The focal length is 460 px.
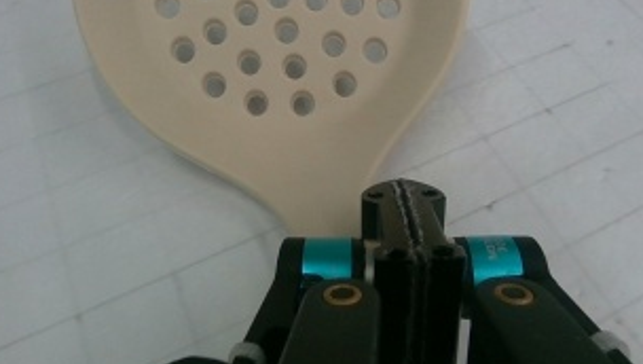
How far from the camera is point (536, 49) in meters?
0.15

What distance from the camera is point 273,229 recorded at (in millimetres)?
111

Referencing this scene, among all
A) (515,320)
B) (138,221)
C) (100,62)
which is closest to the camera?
(515,320)

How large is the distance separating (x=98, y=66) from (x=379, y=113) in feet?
0.21

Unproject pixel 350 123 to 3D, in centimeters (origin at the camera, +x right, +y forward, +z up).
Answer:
(0.7, 11.4, 1.4)

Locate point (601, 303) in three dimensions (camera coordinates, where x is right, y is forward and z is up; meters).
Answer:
(0.070, 0.108, -0.030)

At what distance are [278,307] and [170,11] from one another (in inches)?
3.02

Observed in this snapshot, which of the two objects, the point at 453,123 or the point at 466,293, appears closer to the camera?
the point at 466,293

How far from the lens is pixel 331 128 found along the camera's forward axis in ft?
0.37

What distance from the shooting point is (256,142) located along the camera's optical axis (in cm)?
11.1

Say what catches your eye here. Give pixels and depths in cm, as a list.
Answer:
- spoon (286, 68): 11.8 cm

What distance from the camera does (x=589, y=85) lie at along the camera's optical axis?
5.61 inches

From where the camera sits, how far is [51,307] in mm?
116

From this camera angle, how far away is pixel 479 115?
0.454 ft

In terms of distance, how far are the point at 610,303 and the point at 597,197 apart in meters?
0.03

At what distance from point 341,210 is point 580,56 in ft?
0.34

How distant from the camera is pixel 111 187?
132 mm

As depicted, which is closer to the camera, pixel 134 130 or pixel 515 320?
pixel 515 320
